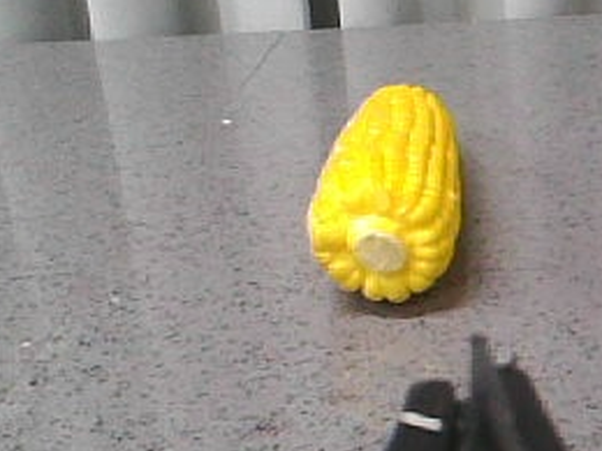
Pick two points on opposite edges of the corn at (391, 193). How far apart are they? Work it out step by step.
True span: about 5.3 cm
Endpoints: (313, 193), (464, 193)
Span in pixels = 464 - 313 = 151 px
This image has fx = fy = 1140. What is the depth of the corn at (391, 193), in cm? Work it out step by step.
Distance from the camera = focal length * true span / span in pixels = 1140 * 5.3 / 151 = 40.0 cm
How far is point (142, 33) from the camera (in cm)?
80.9
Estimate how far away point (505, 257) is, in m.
0.414
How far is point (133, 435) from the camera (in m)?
0.321
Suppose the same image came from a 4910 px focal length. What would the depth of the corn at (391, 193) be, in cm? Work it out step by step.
Distance from the camera = focal length * true span / span in pixels = 4910 * 5.3 / 151 = 172.3 cm
